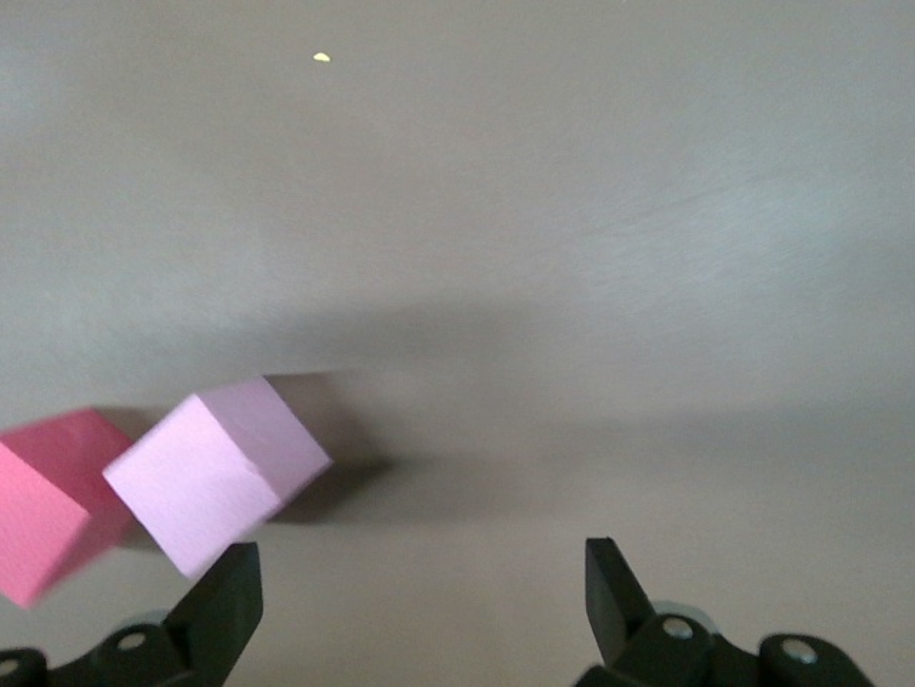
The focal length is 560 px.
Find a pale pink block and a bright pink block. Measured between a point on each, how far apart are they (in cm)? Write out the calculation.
Pale pink block: at (226, 458), depth ≈ 23.9 cm
Bright pink block: at (62, 514), depth ≈ 25.4 cm
Difference across the image ≈ 8.8 cm
Depth difference = 25.4 − 23.9 = 1.5 cm
Total distance = √(difference across the image² + depth difference²) = √(8.8² + 1.5²) = 8.9 cm
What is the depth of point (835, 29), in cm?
25.0
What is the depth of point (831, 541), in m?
0.272
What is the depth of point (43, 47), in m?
0.293
